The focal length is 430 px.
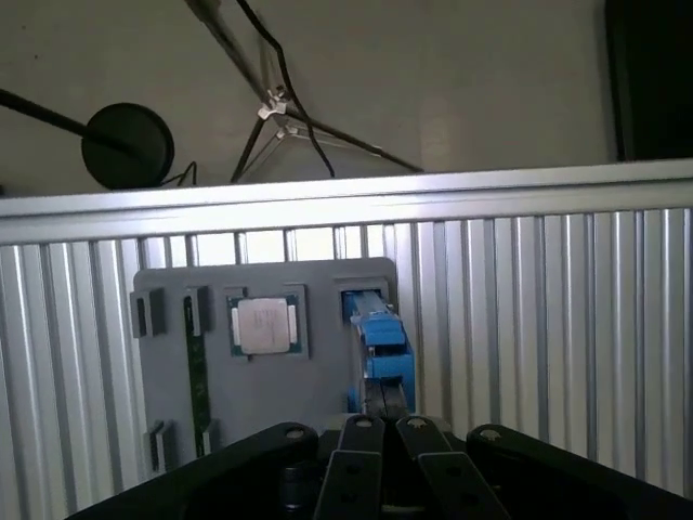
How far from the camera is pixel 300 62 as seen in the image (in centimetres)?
114.6

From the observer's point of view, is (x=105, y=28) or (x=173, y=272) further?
(x=105, y=28)

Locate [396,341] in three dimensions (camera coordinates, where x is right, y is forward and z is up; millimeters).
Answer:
(22, 186, -33)

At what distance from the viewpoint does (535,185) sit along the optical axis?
1.119 feet

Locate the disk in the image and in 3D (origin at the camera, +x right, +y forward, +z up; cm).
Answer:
(379, 351), at (1.5, 18.9, -3.7)

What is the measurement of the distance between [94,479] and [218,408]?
122 mm

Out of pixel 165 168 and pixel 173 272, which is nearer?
pixel 173 272

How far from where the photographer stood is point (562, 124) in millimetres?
1151

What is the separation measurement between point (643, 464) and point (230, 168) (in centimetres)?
107.0

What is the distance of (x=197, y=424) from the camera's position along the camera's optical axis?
1.071 ft

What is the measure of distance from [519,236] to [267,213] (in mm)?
201

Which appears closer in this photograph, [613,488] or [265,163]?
[613,488]

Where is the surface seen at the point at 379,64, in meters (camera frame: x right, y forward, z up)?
(0.090, 1.148, 0.542)

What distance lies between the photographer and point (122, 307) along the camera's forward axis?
344mm

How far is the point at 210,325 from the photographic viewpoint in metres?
0.336

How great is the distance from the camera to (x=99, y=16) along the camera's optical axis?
1144 millimetres

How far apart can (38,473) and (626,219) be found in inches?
20.62

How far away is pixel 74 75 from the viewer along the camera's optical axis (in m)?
1.150
